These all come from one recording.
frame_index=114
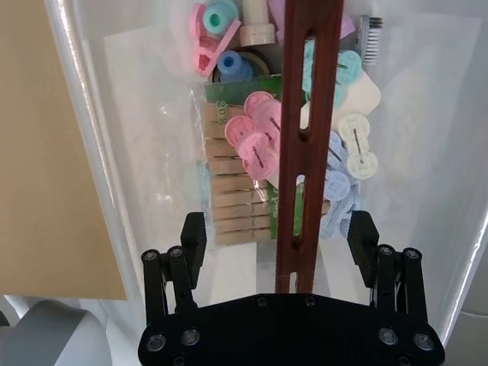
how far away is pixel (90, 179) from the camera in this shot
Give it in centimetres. 39 centimeters or so.
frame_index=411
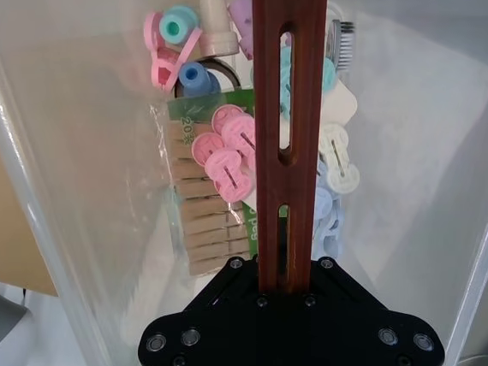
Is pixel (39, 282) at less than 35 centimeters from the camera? no
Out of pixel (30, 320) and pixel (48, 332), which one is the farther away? Pixel (48, 332), it's more distant.
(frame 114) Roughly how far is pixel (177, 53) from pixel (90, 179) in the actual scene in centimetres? 20 centimeters or so.
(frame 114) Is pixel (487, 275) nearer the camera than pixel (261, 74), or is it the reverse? Pixel (261, 74), I think.
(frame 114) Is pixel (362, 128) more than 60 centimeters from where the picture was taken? no
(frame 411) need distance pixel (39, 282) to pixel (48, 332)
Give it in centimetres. I'd say 25 centimeters.
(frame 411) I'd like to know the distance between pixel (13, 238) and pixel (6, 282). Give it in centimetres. I'd say 7 centimeters.
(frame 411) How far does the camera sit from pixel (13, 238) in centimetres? Depth: 45 centimeters.
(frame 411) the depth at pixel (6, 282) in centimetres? 47 centimeters or so.
